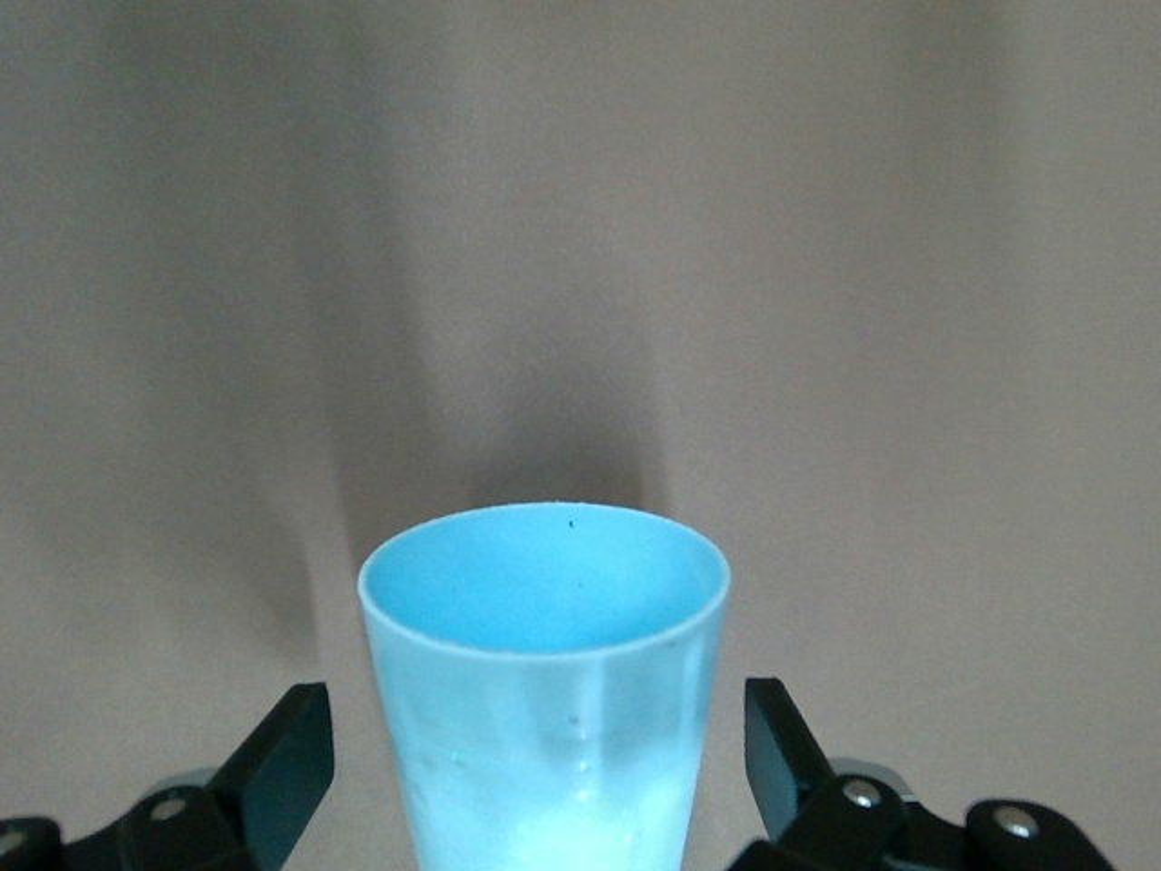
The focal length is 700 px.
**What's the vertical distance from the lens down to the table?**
The camera is 18 cm above the table.

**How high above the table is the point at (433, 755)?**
The point at (433, 755) is 5 cm above the table.

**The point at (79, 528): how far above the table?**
The point at (79, 528) is 0 cm above the table.

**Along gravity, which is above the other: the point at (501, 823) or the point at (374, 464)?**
Of the point at (501, 823) and the point at (374, 464), the point at (501, 823) is higher.

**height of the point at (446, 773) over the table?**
Measured up from the table, the point at (446, 773) is at 5 cm.

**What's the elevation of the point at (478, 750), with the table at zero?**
The point at (478, 750) is 5 cm above the table.

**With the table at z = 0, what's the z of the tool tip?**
The tool tip's height over the table is 2 cm.

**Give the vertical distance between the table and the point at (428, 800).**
The point at (428, 800) is 4 cm above the table.

